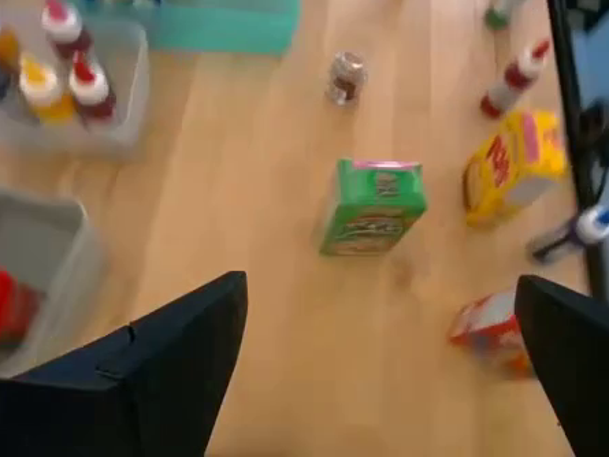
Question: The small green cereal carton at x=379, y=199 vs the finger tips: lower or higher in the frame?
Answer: higher

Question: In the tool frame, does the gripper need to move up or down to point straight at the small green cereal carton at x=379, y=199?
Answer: down

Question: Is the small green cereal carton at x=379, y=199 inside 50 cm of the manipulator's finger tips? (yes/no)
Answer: yes

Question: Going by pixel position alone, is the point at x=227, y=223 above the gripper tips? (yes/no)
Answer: yes

